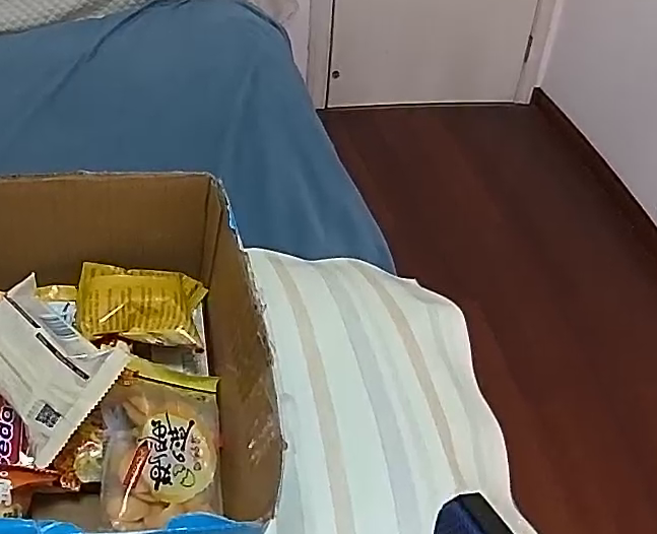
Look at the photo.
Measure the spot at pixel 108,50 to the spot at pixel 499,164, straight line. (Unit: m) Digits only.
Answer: 1.26
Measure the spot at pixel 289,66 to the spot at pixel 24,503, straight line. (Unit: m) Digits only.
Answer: 1.24
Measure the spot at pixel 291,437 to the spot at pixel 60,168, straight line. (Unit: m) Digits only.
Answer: 0.85
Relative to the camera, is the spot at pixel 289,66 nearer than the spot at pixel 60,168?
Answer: No.
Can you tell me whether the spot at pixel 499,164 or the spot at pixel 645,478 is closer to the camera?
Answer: spot at pixel 645,478
